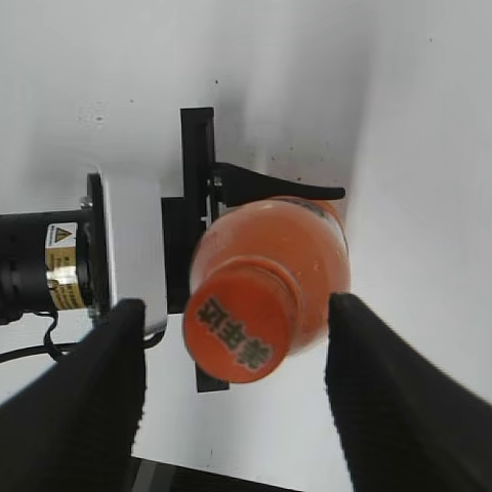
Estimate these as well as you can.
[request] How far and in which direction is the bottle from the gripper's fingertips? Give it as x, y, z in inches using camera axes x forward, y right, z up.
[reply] (0.4, 0.3, 0.6)
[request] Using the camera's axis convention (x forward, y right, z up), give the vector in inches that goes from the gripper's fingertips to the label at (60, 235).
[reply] (5.0, -3.5, 0.8)
